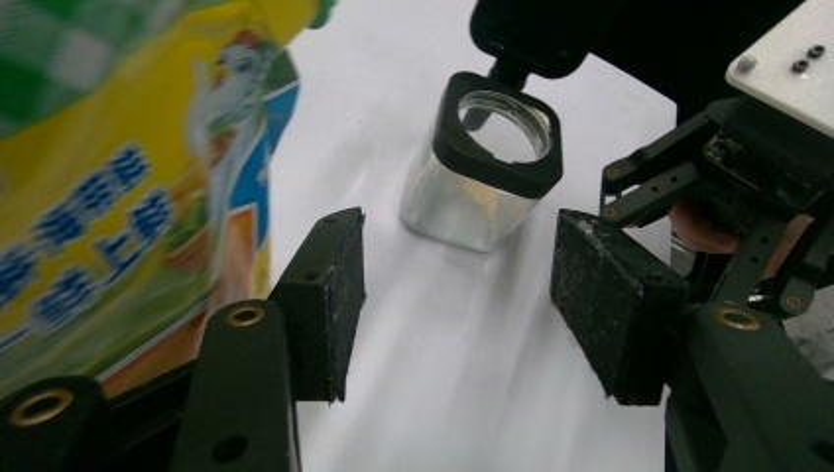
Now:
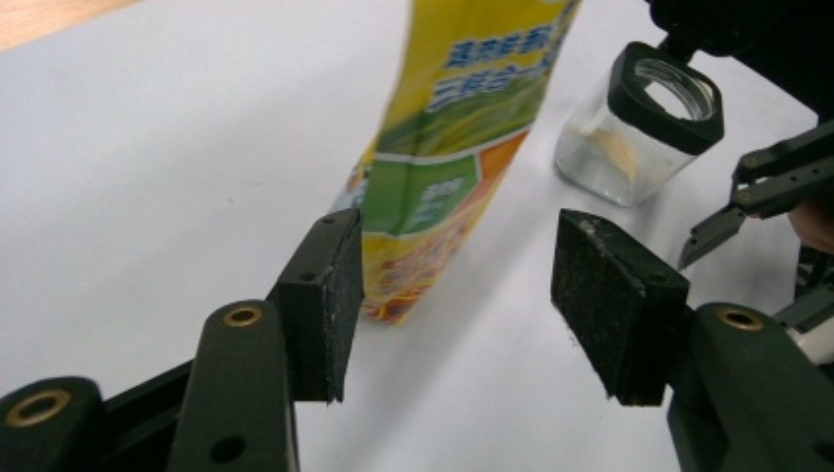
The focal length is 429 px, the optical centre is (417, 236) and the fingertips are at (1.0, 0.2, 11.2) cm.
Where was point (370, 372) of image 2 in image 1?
out of view
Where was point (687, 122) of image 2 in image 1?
[520, 166]
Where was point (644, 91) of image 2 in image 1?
[469, 135]
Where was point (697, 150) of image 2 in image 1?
[537, 194]
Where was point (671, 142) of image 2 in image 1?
[508, 188]
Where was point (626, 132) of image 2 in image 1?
[462, 180]
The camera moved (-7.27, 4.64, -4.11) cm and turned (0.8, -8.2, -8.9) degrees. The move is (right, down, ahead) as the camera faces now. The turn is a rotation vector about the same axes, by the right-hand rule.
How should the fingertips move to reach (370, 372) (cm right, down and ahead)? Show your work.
Match in image 1: out of view, so can't triangulate
Estimated depth ≈ 21.4 cm
Right of the camera = (x - centre x) · depth / focal length = (370 - 417) · 21.4 / 429 = -2.3 cm
Down from the camera = (y - centre y) · depth / focal length = (372 - 236) · 21.4 / 429 = 6.8 cm
From the fingertips = (right, down, depth) - fingertips = (-2.3, 6.8, 21.4) - (1.0, 0.2, 11.2) = (-3.3, 6.6, 10.2) cm
Between the fingers? no
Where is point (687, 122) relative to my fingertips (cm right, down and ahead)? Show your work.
Match in image 1: (520, 166)
Lens distortion: small
With the camera's turn undone = (520, 166) rotated by (-0.8, 8.2, 8.9) degrees = (597, 191)
Parallax in x = 597 - 687 = -90 px
Pixels from centre = 597 - 417 = 180 px
Depth = (focal length · move right - pixels from centre · move ahead) / parallax = (429 · (-7.27) - 180 · (-4.11)) / (-90) = (-3118.83 - (-739.8)) / (-90) = -2379.03 / (-90) = 26.4 cm
Right of the camera ≈ 16.8 cm
Down from the camera ≈ -7.1 cm
From the fingertips = (right, down, depth) - fingertips = (16.8, -7.1, 26.4) - (1.0, 0.2, 11.2) = (15.8, -7.3, 15.2) cm
Between the fingers? no
